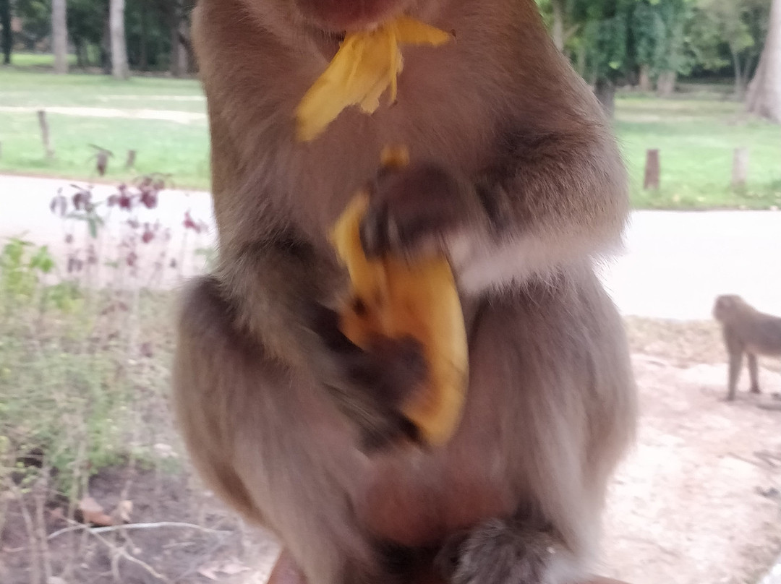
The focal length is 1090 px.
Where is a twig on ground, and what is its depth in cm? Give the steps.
Position in the image: (136, 527)
Opposite edges: (50, 534), (228, 531)
Apparent span = √((228 − 50)² + (534 − 531)²) = 178 px
Actual span ≈ 19.0 cm
Depth = focal length × actual span / apparent span = 1090 × 19.0 / 178 = 116.3 cm
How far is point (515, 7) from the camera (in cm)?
83.7
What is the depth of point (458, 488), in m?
0.84
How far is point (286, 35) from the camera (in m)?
0.83
